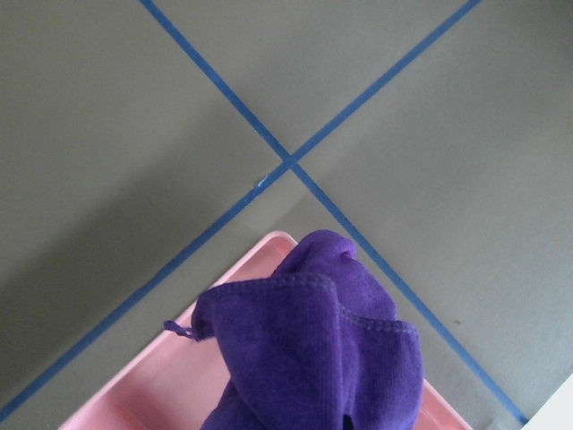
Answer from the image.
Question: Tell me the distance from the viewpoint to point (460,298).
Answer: 47.4 cm

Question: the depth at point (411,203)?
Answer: 47.0 cm

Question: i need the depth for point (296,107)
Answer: 45.7 cm

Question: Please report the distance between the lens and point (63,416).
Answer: 41.4 cm

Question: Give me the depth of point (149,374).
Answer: 42.1 cm

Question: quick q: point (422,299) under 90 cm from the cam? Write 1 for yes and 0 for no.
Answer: 1

